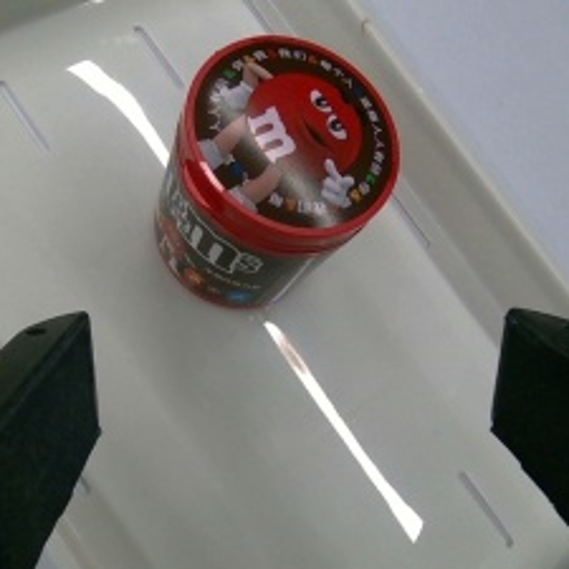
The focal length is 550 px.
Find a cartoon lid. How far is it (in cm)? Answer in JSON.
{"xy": [292, 127], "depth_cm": 15.3}
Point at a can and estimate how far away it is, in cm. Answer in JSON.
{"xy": [281, 170], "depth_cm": 14.9}
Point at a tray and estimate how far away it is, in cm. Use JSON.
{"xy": [304, 479], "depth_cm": 20.6}
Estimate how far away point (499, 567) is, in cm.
21.7
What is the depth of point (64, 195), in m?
0.211
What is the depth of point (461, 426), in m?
0.229
